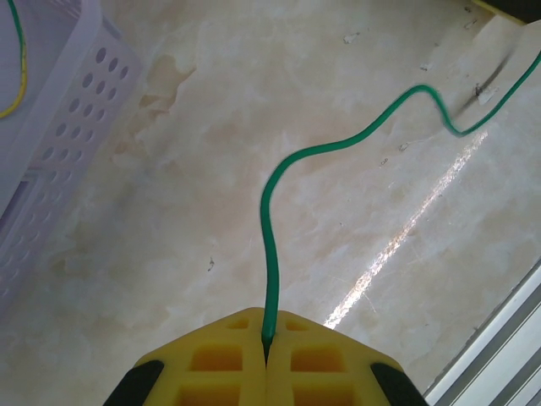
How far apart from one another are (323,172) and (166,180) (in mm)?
108

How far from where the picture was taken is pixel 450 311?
9.02 inches

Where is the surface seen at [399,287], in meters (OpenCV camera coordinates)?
(0.093, 0.056, 0.229)

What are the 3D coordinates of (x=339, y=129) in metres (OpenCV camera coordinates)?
(0.050, -0.051, 0.224)

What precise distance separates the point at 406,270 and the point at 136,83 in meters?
0.225

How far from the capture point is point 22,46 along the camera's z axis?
22.5 cm

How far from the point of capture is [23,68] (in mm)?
226

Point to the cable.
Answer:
(338, 145)

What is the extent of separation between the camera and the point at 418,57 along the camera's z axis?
0.220 metres

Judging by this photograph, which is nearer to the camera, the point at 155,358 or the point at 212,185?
the point at 155,358

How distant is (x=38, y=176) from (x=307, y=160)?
16.2 cm

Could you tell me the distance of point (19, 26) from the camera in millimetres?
223

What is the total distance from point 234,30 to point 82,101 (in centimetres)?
10.8

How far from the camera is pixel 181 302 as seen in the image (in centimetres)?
23.4

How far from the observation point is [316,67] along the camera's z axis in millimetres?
222

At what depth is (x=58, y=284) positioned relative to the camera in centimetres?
23.6

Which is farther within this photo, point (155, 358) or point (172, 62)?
point (172, 62)
